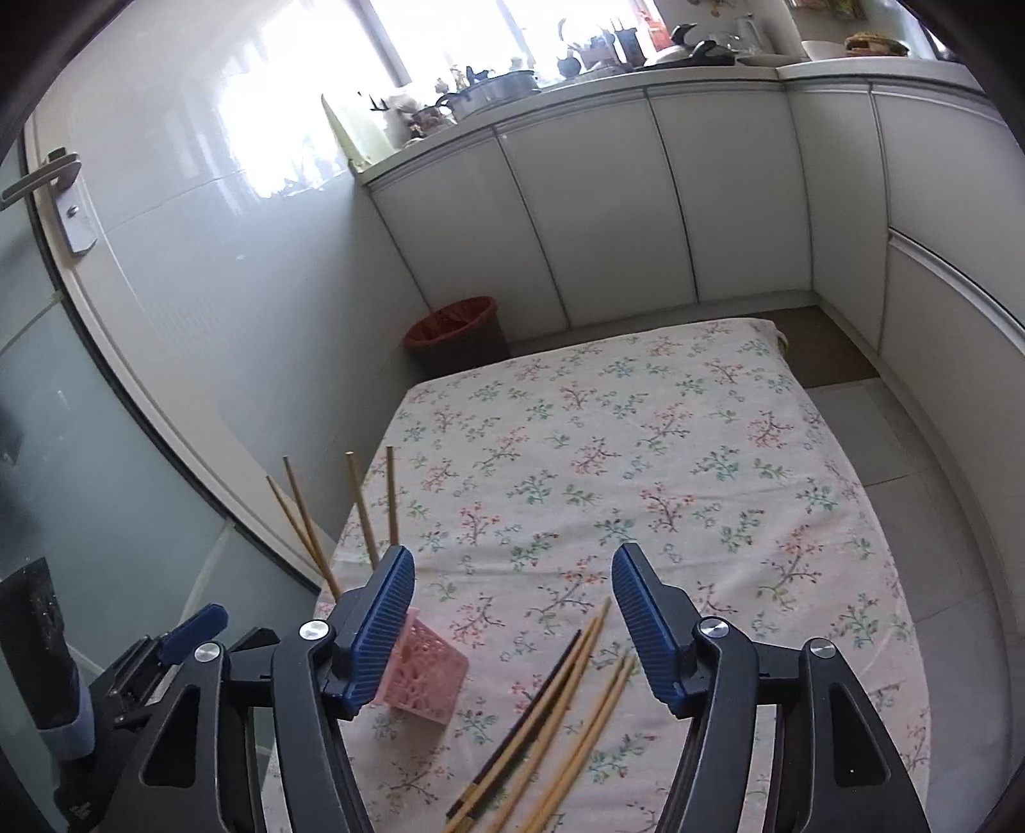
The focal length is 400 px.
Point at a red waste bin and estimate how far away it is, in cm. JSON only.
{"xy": [460, 336], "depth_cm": 89.8}
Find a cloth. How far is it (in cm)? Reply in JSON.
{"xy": [685, 443], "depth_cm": 39.8}
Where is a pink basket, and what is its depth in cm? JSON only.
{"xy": [421, 681], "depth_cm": 25.6}
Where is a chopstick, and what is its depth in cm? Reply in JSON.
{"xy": [567, 773], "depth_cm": 21.2}
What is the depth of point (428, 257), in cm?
103.6
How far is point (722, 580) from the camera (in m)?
0.282
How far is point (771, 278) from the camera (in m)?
0.896
